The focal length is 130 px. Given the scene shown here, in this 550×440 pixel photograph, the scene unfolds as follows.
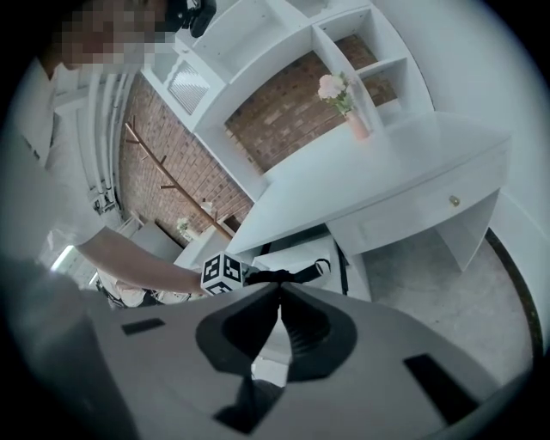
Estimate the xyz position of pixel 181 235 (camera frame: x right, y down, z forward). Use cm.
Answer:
(-157.7, 27.0, 178.9)

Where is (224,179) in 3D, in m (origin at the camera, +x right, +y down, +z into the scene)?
(-0.464, -0.335, 1.017)

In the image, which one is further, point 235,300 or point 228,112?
point 228,112

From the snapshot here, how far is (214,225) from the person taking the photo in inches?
30.50

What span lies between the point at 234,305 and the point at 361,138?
2.188 feet

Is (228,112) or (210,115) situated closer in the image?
(210,115)

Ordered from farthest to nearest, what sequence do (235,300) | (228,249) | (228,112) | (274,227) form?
(228,112) → (228,249) → (274,227) → (235,300)

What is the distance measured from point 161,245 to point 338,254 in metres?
2.51

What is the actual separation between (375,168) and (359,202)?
5.18 inches

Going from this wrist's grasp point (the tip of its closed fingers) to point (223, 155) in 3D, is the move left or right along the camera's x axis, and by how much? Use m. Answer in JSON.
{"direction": "left", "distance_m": 0.297}

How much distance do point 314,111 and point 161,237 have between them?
260.3 cm

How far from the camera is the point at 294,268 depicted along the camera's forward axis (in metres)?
0.48

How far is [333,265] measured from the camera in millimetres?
321

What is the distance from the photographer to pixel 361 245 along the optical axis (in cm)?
29.8

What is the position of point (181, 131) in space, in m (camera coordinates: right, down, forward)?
(-0.797, -0.715, 0.784)

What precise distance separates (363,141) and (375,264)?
838mm

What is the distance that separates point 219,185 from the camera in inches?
41.95

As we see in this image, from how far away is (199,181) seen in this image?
42.34 inches

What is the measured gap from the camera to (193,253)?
0.98 meters

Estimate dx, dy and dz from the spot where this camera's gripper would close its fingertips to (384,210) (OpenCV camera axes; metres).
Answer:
(0.218, -0.071, 0.115)

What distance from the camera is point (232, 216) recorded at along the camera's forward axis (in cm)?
128.3

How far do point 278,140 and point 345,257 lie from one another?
76.6cm

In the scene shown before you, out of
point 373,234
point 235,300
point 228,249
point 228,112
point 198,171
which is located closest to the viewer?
point 235,300

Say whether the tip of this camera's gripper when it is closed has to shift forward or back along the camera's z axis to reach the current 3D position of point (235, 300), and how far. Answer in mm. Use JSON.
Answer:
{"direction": "back", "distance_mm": 39}

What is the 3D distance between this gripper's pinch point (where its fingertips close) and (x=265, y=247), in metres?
0.51

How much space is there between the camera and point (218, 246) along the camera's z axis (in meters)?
1.01

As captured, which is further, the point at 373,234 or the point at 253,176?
the point at 253,176
